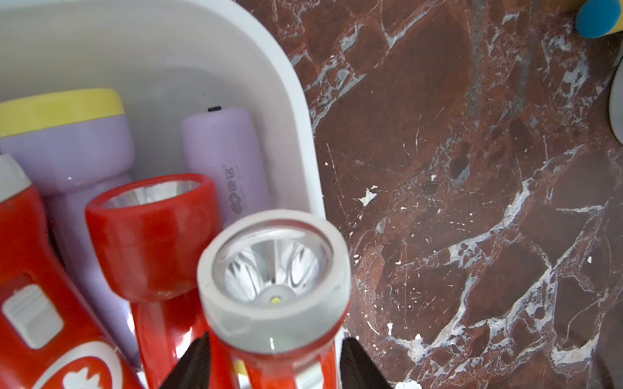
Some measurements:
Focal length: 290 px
Query: Along the viewing direction, how far away is pixel (x=383, y=248)? (in centimeters)
Result: About 21.3 centimeters
Query: Say the depth of pixel (x=242, y=306). (in centimeters)
Result: About 7.9 centimeters
Query: Is pixel (x=366, y=203) further away from the camera than pixel (x=179, y=91)?
Result: Yes
Query: Camera-to-pixel (x=360, y=303) range? (in centimeters)
Result: About 21.6 centimeters
Query: What's nearer the camera in this picture, pixel (x=318, y=301) or pixel (x=556, y=273)?
Result: Pixel (x=318, y=301)
Query: Estimate how far pixel (x=383, y=248) lies from pixel (x=366, y=203) in the physical scene. (in centimeters)
Result: About 3.6 centimeters
